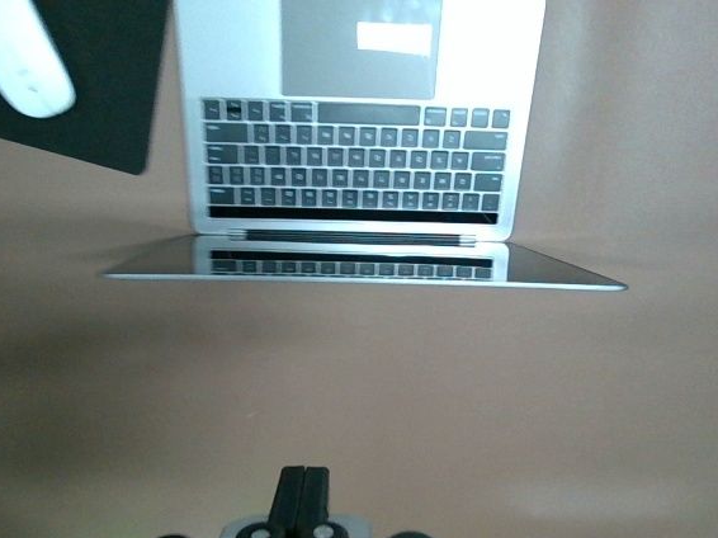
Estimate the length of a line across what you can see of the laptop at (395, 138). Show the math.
True size ~ 30.4 cm
Edges: (185, 134), (525, 142)
Size in pixels = sqrt((525 - 185)**2 + (142 - 134)**2) = 340 px
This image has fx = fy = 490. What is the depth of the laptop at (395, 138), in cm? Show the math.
Distance = focal length * true size / size in pixels = 490 * 30.4 / 340 = 43.8 cm
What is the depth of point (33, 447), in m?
0.545
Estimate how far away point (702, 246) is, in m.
0.480
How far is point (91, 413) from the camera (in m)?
0.532
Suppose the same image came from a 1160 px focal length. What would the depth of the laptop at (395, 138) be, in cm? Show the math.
Distance = focal length * true size / size in pixels = 1160 * 30.4 / 340 = 103.7 cm
